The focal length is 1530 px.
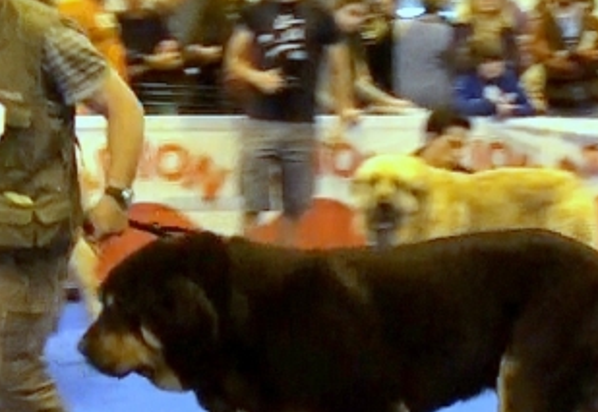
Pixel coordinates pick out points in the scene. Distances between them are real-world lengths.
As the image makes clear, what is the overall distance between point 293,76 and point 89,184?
1.18m

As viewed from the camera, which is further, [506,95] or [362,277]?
[506,95]

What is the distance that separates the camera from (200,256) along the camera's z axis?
12.8ft

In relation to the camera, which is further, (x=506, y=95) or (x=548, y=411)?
(x=506, y=95)

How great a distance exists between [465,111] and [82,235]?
5.85m

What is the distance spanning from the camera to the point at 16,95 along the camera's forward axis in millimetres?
4036

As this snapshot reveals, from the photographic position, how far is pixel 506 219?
785 cm

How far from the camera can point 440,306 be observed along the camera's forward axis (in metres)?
4.02

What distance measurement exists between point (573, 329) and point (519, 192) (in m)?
4.00

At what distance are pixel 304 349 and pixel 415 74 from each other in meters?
6.61

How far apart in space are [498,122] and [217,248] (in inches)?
244

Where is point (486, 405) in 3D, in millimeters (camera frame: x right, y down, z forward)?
(788, 836, 6382)

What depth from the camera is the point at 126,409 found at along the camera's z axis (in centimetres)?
621

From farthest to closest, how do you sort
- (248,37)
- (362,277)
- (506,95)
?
(506,95)
(248,37)
(362,277)

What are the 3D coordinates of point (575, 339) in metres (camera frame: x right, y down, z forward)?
(0.73, 0.35, 4.02)

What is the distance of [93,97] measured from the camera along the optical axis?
13.5 ft

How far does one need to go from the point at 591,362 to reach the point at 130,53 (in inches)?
253

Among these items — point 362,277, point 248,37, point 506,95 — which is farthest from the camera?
point 506,95

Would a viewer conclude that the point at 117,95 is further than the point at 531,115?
No

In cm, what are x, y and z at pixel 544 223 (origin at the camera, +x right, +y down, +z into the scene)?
(130, 9, 807)

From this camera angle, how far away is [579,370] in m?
4.03

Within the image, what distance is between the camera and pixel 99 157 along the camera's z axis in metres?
8.59

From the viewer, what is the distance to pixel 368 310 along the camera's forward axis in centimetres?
396
